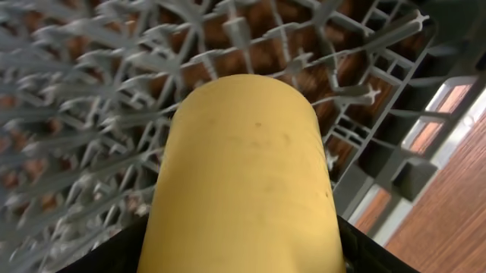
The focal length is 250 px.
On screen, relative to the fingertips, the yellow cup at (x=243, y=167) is higher.
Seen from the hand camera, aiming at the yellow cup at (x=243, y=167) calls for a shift up.
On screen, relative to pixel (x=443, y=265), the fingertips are higher.
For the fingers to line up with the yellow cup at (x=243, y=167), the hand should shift 0.001 m to the right.
